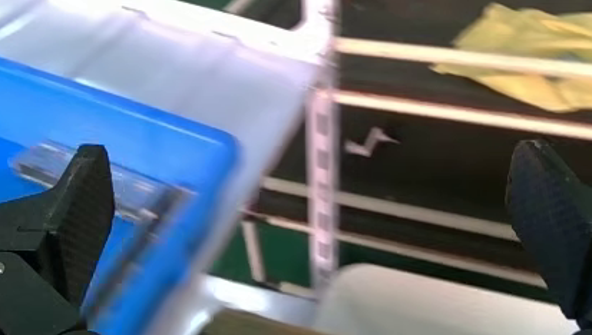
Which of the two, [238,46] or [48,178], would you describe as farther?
[238,46]

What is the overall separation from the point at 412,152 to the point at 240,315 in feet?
2.81

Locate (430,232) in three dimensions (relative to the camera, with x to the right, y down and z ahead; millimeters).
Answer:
(286, 137, 1355)

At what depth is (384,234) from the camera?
1351 millimetres

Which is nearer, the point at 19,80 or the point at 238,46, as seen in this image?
the point at 19,80

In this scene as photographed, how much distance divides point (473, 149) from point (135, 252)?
1.23 metres

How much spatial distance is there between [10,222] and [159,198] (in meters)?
0.33

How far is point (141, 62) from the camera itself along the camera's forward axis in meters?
0.67

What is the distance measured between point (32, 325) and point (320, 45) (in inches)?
23.80

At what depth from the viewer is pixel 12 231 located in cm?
11.6

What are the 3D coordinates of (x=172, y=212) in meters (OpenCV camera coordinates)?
(-0.086, 0.031, 0.436)

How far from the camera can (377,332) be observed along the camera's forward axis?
0.78 meters

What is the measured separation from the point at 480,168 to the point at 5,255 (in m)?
1.44

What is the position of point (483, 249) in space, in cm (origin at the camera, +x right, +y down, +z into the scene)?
(38.9, 16.9, 132.2)

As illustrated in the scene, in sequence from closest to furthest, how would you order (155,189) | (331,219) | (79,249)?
1. (79,249)
2. (155,189)
3. (331,219)

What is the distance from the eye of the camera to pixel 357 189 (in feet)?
4.54

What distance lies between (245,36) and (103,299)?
0.40 metres

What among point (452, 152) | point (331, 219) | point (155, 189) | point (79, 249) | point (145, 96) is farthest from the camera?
point (452, 152)

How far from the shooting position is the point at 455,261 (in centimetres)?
130.0

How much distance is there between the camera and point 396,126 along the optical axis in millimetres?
1552

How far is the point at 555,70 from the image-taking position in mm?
1139

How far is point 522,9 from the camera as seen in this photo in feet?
5.01

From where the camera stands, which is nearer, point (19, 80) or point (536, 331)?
point (19, 80)
